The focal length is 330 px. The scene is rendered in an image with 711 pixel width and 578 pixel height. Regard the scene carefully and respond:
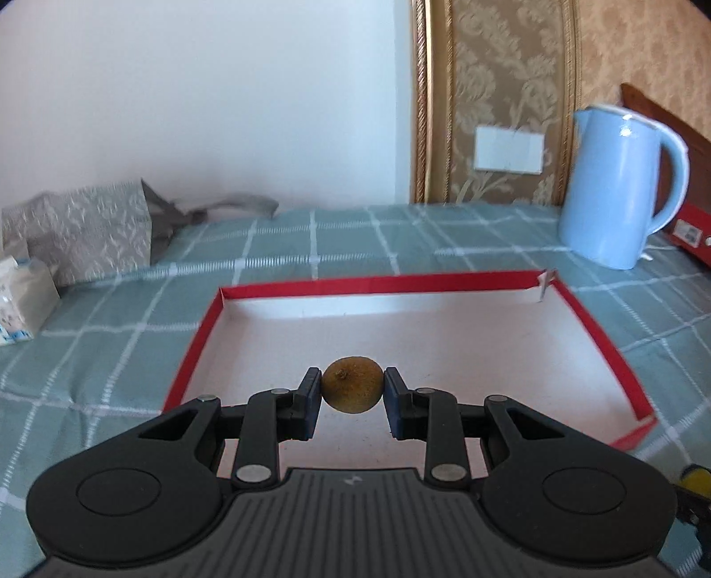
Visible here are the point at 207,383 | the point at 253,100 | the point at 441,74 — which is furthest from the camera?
the point at 253,100

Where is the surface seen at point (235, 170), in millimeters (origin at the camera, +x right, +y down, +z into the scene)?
(-239, -260, 623)

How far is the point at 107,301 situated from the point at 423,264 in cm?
38.3

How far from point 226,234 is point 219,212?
128 millimetres

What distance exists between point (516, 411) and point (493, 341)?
0.620 ft

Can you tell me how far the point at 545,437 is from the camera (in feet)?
0.24

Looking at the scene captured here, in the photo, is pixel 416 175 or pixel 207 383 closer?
pixel 207 383

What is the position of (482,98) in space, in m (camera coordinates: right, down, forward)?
(0.251, -0.380, 0.523)

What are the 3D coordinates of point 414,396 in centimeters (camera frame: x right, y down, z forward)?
(2.1, 3.4, 10.7)

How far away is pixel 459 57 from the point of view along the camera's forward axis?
0.47 m

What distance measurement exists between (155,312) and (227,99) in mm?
470

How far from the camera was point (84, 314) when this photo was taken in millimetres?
302

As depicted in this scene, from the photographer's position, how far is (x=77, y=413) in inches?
7.46

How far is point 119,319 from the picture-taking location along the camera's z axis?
29.6 centimetres

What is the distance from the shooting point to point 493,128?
55.5 centimetres

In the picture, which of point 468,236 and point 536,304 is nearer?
point 536,304

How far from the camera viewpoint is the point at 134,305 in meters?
0.32

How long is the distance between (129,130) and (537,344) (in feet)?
2.60

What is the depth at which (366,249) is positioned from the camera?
411mm

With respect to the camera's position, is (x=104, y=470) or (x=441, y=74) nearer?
(x=104, y=470)

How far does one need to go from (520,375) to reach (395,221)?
32.4cm

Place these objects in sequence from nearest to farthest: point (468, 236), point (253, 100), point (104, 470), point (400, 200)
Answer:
point (104, 470), point (468, 236), point (253, 100), point (400, 200)

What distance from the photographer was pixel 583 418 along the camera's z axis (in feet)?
0.61
